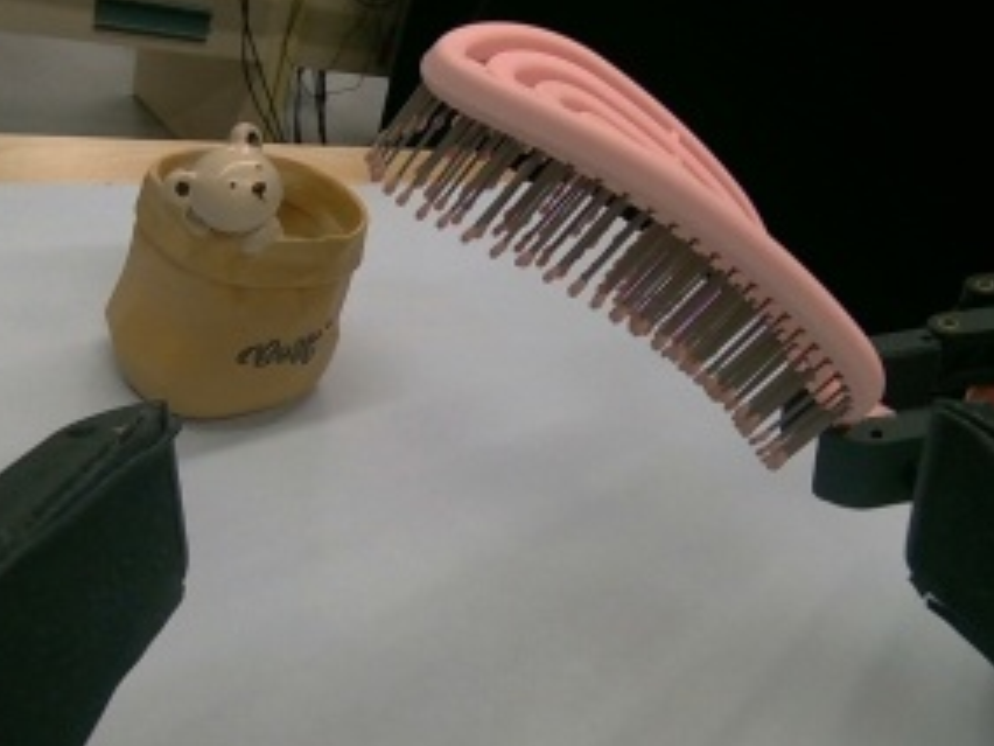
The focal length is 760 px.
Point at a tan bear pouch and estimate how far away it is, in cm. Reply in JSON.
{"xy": [222, 313], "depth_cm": 25.0}
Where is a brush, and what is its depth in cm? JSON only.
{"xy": [544, 162], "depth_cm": 13.2}
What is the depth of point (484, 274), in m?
0.46
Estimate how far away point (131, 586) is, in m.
0.08
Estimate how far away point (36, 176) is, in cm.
40.3
